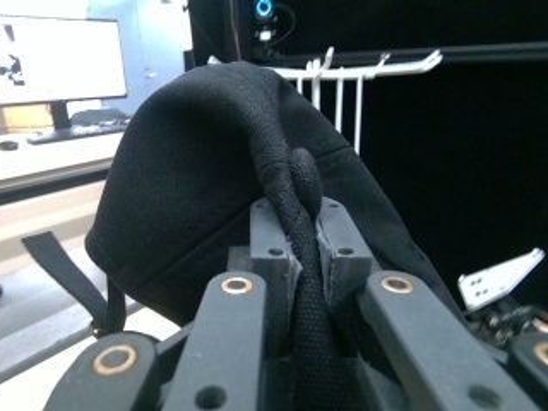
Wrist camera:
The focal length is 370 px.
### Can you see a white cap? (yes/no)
No.

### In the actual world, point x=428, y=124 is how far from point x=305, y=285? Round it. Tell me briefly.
My estimate is 51 in.

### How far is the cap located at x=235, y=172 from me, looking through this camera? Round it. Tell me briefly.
Its depth is about 5 in.

